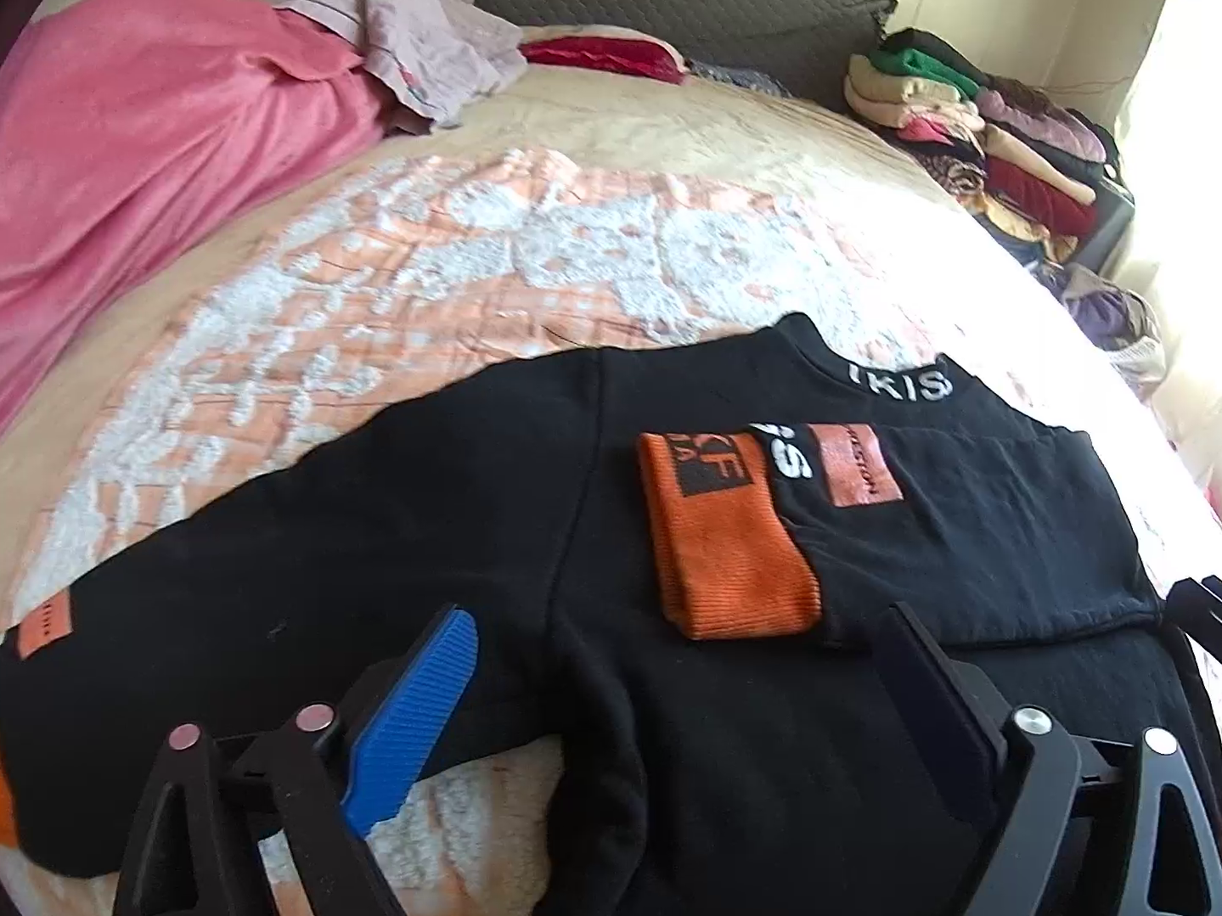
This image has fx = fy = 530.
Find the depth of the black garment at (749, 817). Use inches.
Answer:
about 4.9 in
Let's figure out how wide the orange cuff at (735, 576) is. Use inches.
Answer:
about 2.0 in
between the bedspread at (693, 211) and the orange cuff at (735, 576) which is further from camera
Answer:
the bedspread
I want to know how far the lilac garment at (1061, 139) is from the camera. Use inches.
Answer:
about 44.5 in
